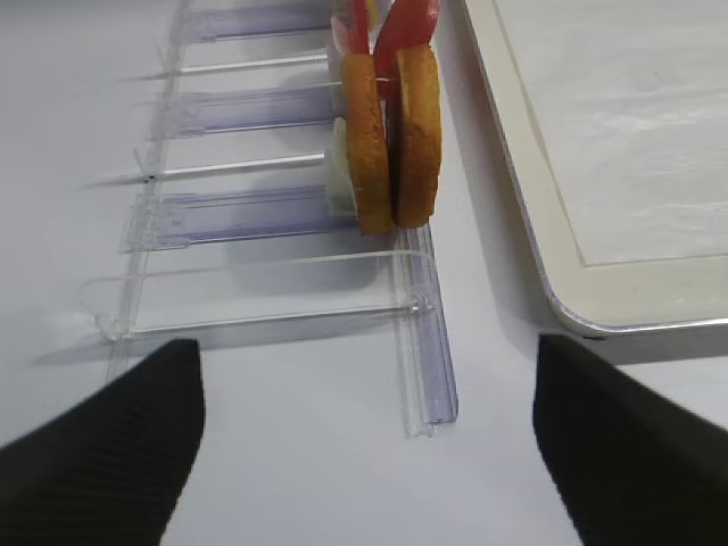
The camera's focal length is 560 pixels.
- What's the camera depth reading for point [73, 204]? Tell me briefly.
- About 370 millimeters from the camera.
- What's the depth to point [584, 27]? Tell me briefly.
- Roughly 439 millimeters.
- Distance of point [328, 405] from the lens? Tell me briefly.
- Point [328, 405] sits about 285 millimeters away.
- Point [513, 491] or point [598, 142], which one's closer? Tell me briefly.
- Going with point [513, 491].
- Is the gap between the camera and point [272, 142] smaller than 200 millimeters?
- no
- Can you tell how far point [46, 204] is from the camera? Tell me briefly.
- 372 millimeters.
